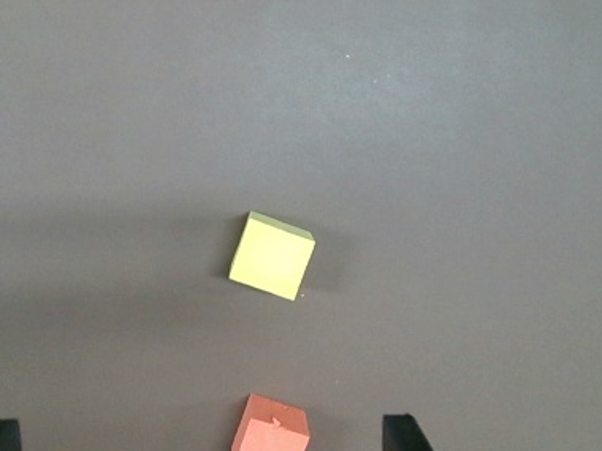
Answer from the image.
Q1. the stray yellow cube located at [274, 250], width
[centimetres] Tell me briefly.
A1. Something like 6.3 cm.

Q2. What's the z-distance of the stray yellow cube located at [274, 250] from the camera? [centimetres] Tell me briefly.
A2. The depth is 55.2 cm.

